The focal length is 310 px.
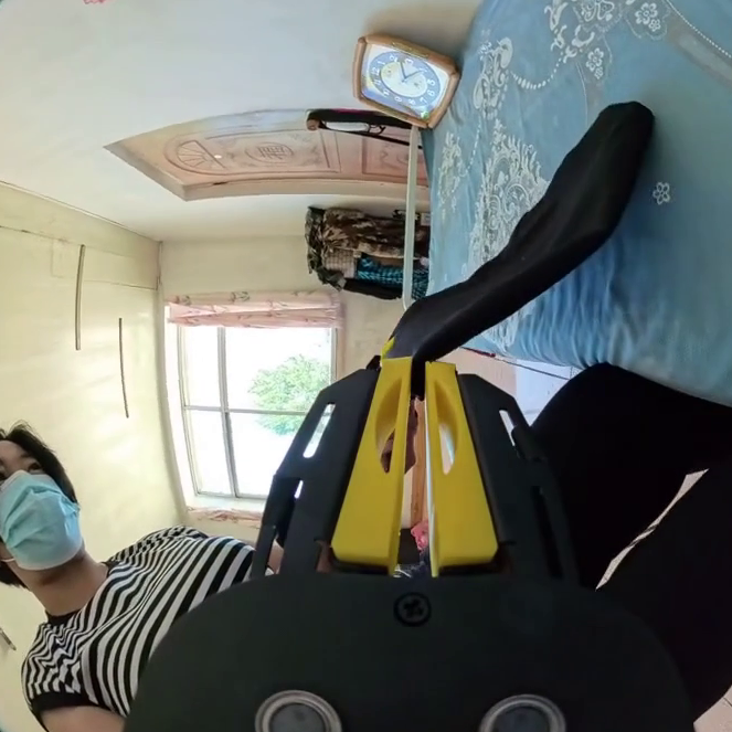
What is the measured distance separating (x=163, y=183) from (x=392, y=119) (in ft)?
6.083

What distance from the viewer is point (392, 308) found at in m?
3.364

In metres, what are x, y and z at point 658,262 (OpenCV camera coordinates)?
(0.261, -0.098, 0.188)

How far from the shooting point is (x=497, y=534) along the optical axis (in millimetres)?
58

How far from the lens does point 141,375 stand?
3.268m

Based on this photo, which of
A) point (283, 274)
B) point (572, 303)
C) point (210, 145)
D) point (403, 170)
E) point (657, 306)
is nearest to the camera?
point (657, 306)

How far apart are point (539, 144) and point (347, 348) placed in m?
3.155

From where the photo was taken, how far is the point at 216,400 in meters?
3.881

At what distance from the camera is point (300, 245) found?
10.867 feet

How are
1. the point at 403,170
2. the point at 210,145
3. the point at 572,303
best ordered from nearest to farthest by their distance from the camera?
the point at 572,303 → the point at 210,145 → the point at 403,170

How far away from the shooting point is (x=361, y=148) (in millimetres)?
1661

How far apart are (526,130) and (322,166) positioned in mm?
1909

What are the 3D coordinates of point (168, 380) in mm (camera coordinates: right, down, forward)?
(-2600, 176, 3646)

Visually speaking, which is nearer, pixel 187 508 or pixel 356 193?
pixel 356 193

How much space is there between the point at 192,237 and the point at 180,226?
1.274 feet

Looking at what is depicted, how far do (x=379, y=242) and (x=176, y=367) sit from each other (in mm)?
3154

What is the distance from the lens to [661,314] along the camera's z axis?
0.187 metres

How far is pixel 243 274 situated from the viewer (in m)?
3.395

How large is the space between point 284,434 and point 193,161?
3.189 meters

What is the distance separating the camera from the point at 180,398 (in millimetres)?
3835

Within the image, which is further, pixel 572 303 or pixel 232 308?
pixel 232 308

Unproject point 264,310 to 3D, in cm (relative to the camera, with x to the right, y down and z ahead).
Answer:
(-116.6, -62.1, 342.4)

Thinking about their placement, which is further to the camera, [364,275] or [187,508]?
[187,508]
